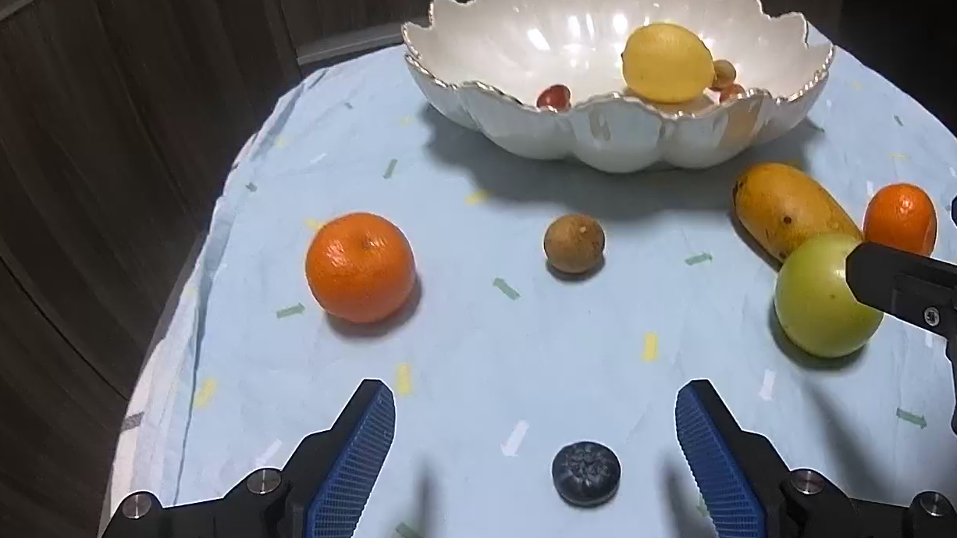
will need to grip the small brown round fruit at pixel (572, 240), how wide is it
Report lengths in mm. It's about 26mm across.
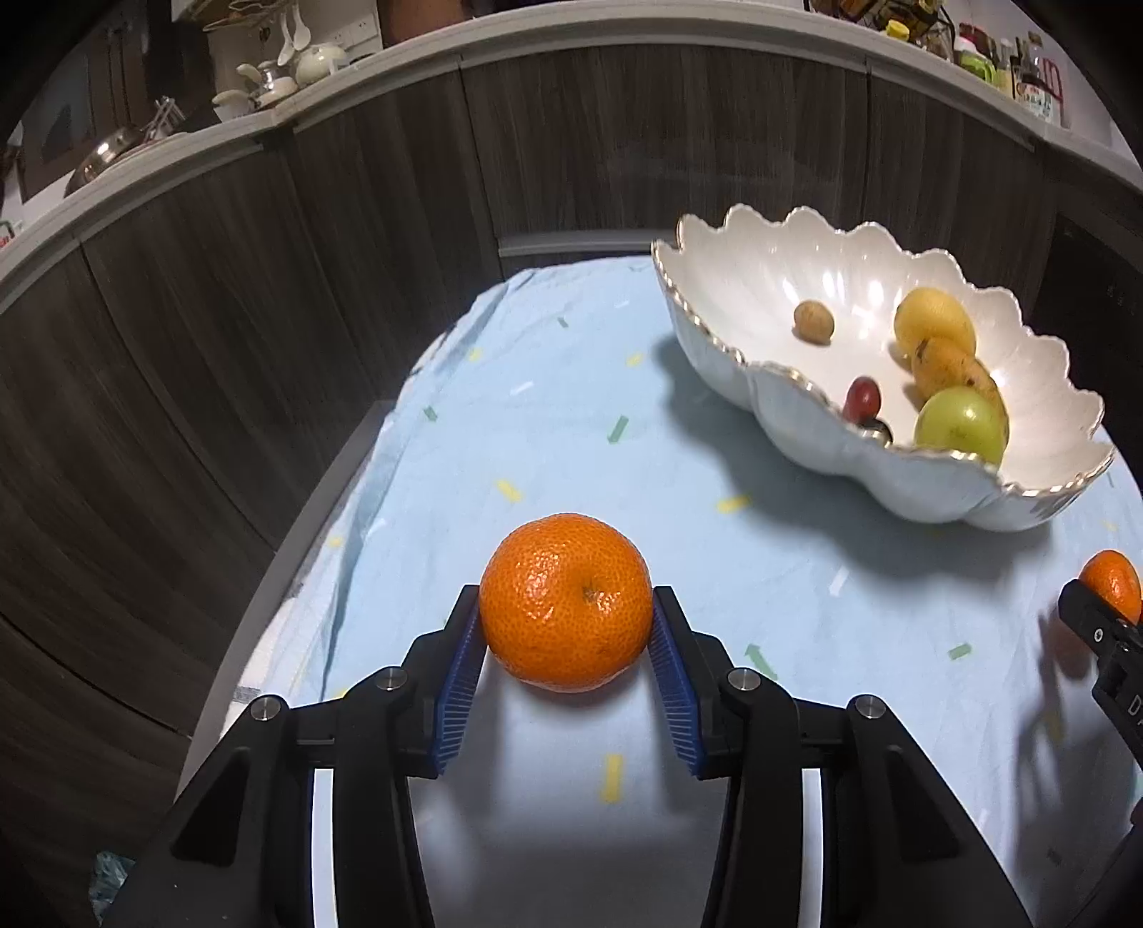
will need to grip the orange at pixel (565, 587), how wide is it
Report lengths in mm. It's about 42mm across.
